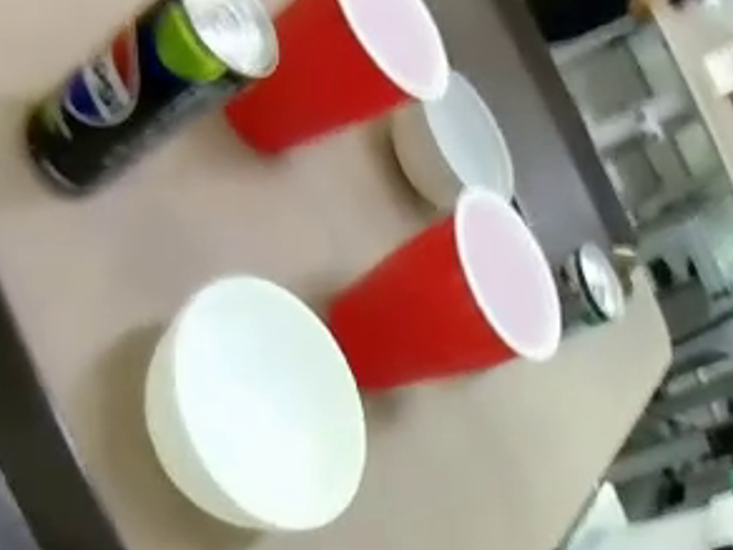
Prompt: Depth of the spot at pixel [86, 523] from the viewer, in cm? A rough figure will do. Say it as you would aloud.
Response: Thirty-three centimetres.

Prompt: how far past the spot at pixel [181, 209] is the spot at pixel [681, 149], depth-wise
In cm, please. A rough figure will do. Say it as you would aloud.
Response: Two hundred thirty-three centimetres.

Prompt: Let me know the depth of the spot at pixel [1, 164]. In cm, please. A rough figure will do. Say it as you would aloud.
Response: Thirty-nine centimetres.

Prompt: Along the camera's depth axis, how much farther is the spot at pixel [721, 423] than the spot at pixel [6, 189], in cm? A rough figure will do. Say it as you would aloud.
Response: Two hundred forty-six centimetres.

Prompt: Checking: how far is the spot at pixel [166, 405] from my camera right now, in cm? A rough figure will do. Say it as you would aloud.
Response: Thirty-nine centimetres.

